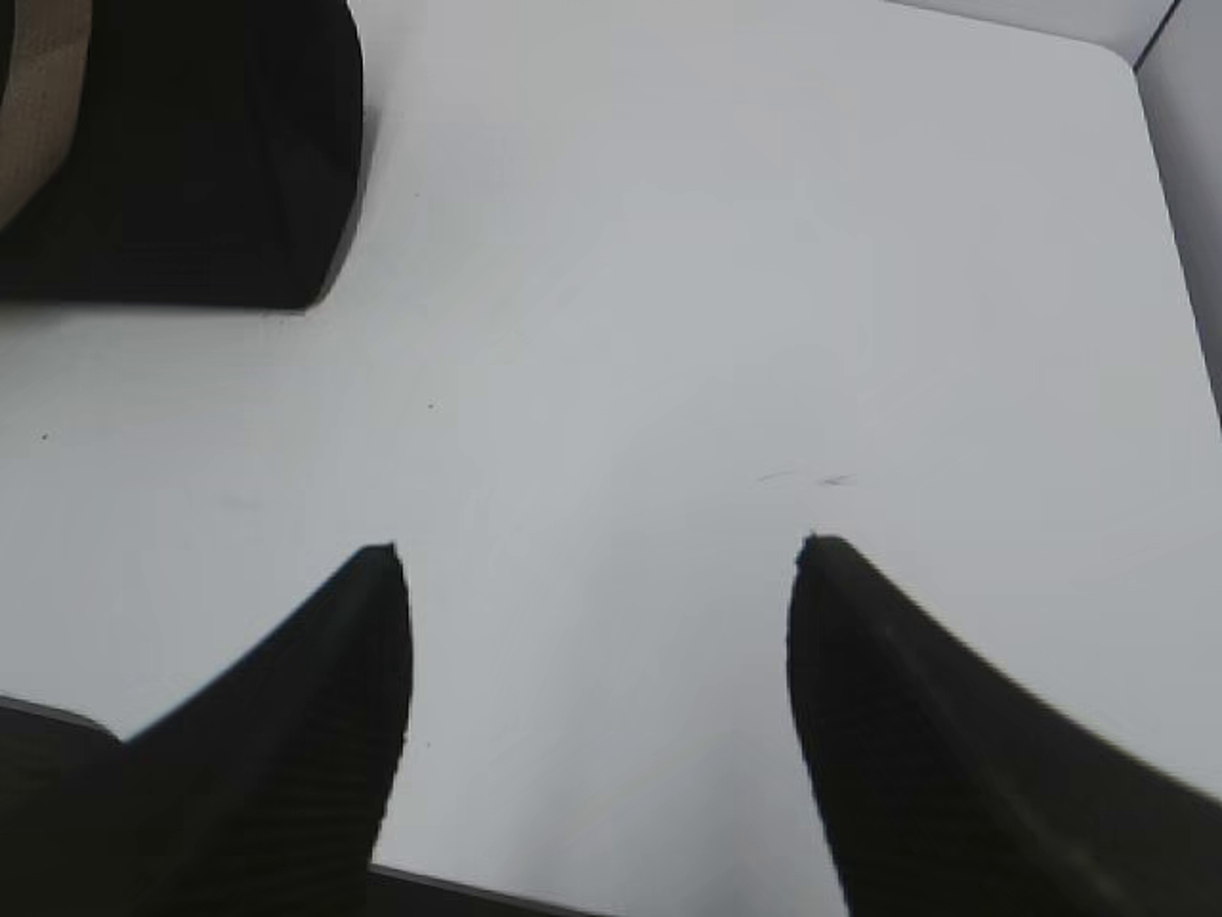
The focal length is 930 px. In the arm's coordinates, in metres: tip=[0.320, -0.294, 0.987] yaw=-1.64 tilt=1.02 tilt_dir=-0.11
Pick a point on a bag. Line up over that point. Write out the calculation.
Bag: pixel (201, 186)
Where the gripper would land: (556, 877)
Gap right in the image ≈ -0.142 m
Gap up in the image ≈ 0.237 m
Image right, in the arm's axes = (cos(yaw), sin(yaw)) = (cos(-1.64), sin(-1.64)) = (-0.069, -0.998)
Image up, in the arm's axes = (-sin(yaw), cos(yaw)) = (0.998, -0.069)
Move = gap right × image right + gap up × image up = -0.142 × (-0.069, -0.998) + 0.237 × (0.998, -0.069) = (0.246, 0.125) m
Target = tip + move = (0.320, -0.294) + (0.246, 0.125) = (0.566, -0.169) m
Distance to move = √(0.246² + 0.125²) = 0.276 m
Lined up already (within 0.02 m)? 0.276 ≥ 0.02, so no
